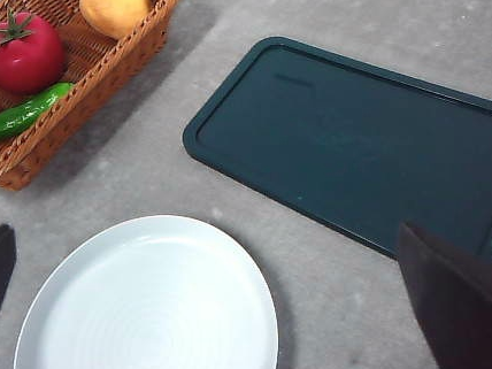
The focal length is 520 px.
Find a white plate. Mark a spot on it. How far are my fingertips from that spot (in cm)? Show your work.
Where the fingertips would meet: at (209, 240), depth ≈ 12.3 cm
White plate: at (159, 306), depth ≈ 38.1 cm
Ahead = object depth − fingertip depth = 38.1 − 12.3 = 25.8 cm
Right of the fingertips ≈ -3.5 cm
Down from the fingertips ≈ 11.0 cm
Distance = √(ahead² + right² + down²) = √(25.8² + (-3.5)² + 11.0²) = 28.3 cm
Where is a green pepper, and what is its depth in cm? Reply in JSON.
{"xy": [10, 122], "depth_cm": 48.9}
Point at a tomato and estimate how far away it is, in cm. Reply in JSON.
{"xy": [21, 48], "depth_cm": 50.6}
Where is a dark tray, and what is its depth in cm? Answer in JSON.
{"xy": [366, 148], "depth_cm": 42.8}
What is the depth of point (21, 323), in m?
0.400
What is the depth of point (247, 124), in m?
0.470
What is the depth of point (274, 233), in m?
0.402
